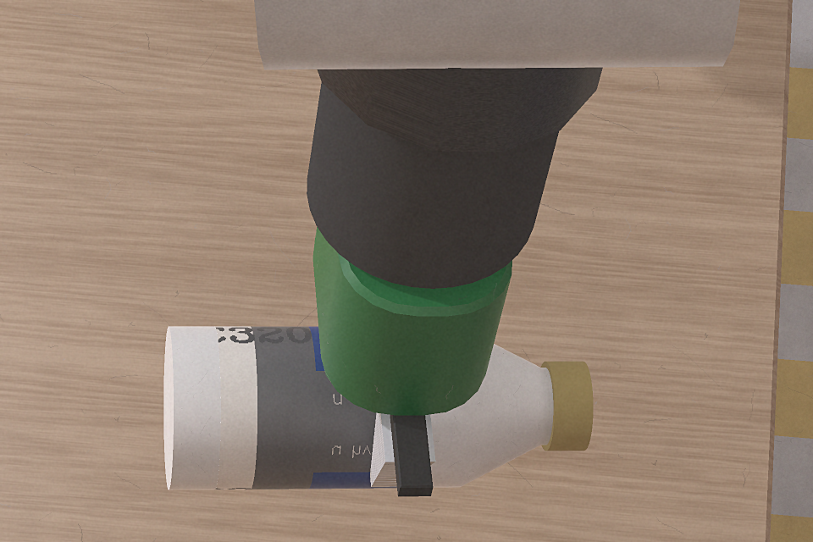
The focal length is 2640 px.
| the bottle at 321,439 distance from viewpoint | 847 mm |
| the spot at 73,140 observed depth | 1042 mm |
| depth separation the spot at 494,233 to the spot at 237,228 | 277 mm |
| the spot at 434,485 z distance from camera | 870 mm |
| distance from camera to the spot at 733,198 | 1031 mm |
